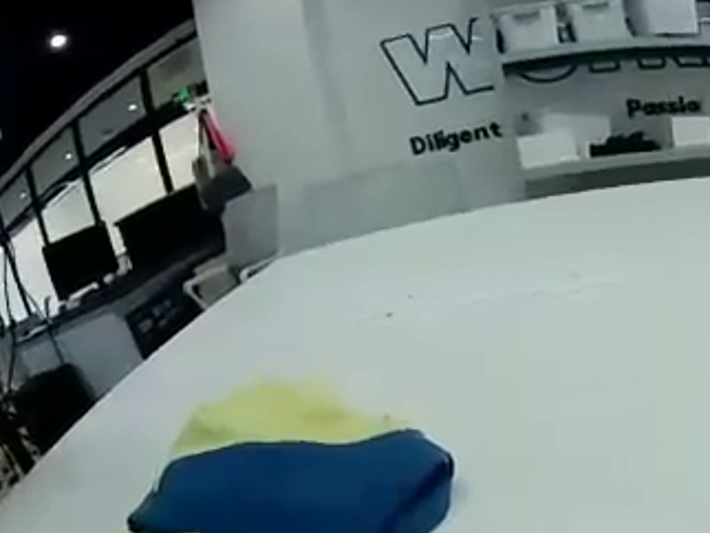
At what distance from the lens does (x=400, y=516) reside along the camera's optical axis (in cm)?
22.2

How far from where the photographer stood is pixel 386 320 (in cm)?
54.9

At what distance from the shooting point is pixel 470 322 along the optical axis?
46.8cm

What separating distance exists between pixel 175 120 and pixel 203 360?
3480 millimetres

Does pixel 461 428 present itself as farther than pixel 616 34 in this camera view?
No

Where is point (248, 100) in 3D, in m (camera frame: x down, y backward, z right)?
(-1.005, -2.647, -0.681)

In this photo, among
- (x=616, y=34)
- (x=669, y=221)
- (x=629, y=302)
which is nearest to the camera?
(x=629, y=302)

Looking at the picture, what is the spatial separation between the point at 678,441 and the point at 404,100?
105.32 inches

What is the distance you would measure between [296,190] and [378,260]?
1.961 meters

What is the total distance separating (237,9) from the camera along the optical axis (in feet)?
8.253

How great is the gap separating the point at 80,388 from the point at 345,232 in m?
1.865

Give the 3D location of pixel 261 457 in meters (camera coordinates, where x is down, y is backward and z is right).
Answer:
(0.105, -0.246, -0.057)

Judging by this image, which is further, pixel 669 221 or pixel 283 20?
pixel 283 20

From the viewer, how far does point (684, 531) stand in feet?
0.494

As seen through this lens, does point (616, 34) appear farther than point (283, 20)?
No

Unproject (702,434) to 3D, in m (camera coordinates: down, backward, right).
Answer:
(0.096, -0.203, 0.201)

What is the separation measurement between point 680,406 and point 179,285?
2.446m

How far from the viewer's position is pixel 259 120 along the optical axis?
8.738 ft

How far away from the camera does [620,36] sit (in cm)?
172.8

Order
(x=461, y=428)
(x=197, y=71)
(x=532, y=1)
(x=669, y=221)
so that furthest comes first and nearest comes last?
(x=197, y=71) → (x=532, y=1) → (x=669, y=221) → (x=461, y=428)

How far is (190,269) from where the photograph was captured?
2474mm

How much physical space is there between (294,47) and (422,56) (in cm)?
74.7

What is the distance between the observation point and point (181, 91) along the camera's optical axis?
3.471 metres
